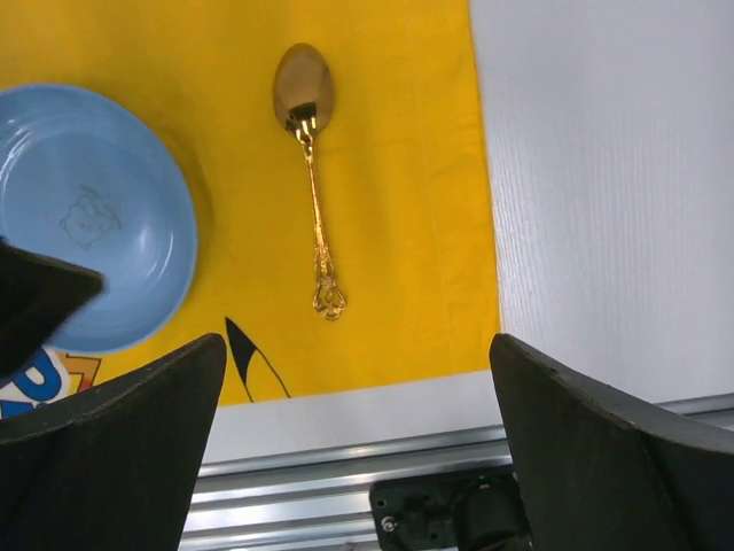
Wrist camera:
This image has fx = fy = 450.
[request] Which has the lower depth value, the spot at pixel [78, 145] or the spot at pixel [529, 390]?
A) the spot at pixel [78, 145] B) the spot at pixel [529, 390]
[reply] B) the spot at pixel [529, 390]
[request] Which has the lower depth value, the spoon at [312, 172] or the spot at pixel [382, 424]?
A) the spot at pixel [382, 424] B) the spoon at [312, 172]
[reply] B) the spoon at [312, 172]
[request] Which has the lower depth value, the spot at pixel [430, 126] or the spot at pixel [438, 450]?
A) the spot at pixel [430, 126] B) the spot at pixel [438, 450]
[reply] A) the spot at pixel [430, 126]
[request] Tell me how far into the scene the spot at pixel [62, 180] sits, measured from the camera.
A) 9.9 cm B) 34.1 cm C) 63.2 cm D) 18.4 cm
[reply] B) 34.1 cm
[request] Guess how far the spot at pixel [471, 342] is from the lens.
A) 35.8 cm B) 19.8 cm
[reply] A) 35.8 cm
